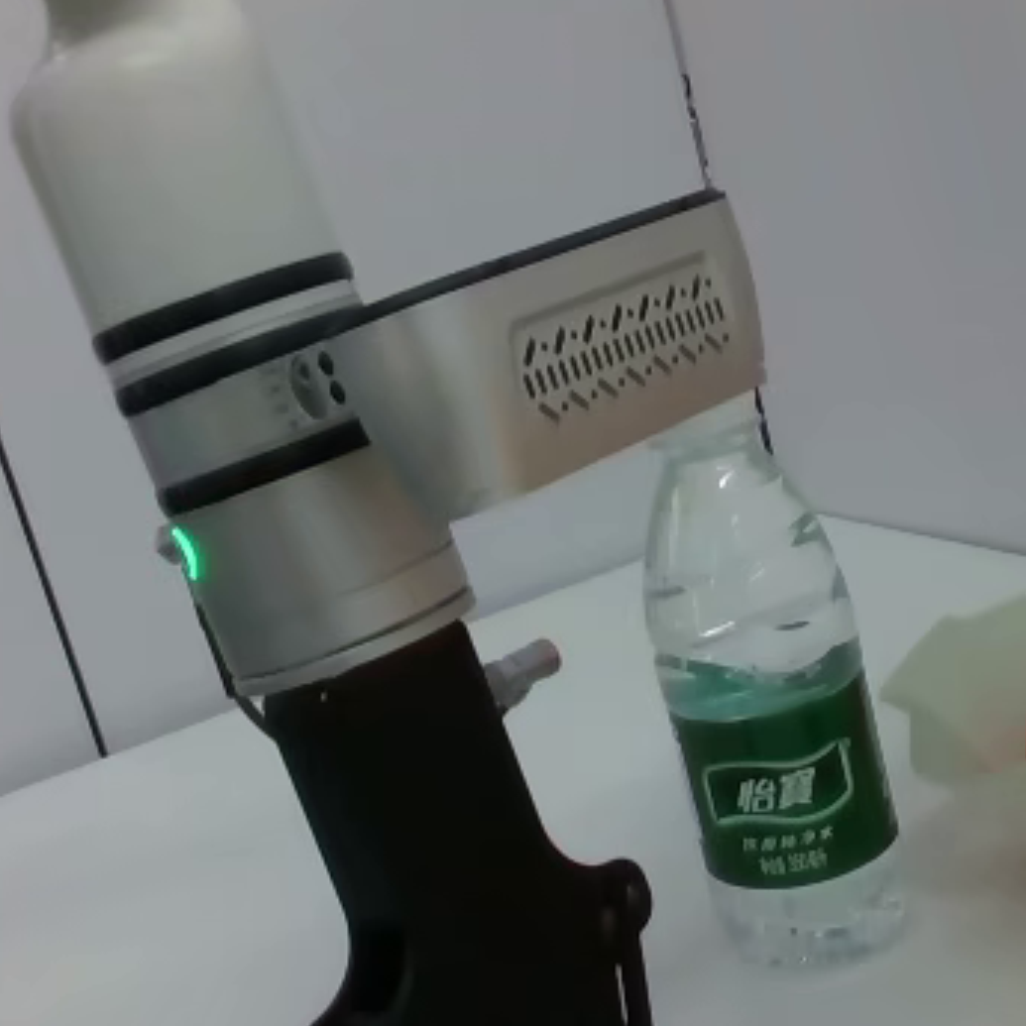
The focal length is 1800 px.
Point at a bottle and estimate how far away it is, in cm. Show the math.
Location: (774, 715)
Opposite edges: (712, 439), (822, 960)
Size in the image = sqrt((822 - 712)**2 + (960 - 439)**2) = 532 px
True size ~ 15.7 cm
Distance from the camera = focal length * true size / size in the image = 1800 * 15.7 / 532 = 53.1 cm
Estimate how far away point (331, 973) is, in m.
0.608
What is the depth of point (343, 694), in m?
0.375
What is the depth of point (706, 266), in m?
0.389
